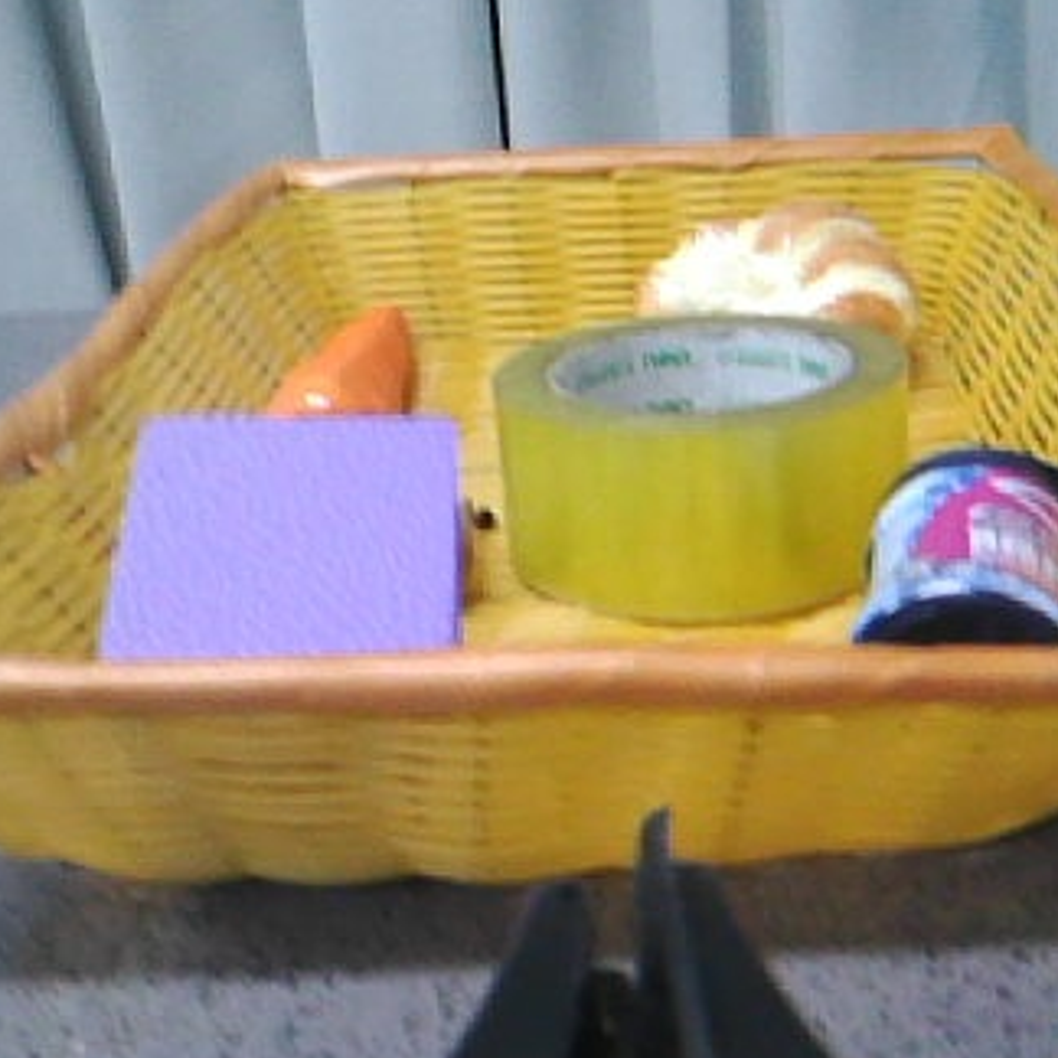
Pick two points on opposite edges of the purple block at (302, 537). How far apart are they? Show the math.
Real size ≈ 6.0 cm
Edges: (122, 537), (458, 537)
Size in pixels = 458 - 122 = 336 px
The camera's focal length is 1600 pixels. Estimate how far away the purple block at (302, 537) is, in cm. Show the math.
Depth = focal length × real size / size in pixels = 1600 × 6.0 / 336 = 28.6 cm
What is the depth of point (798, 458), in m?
0.38
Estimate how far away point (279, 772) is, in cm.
27.1
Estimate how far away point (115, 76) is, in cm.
74.1
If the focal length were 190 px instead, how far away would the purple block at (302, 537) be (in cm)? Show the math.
Depth = focal length × real size / size in pixels = 190 × 6.0 / 336 = 3.4 cm
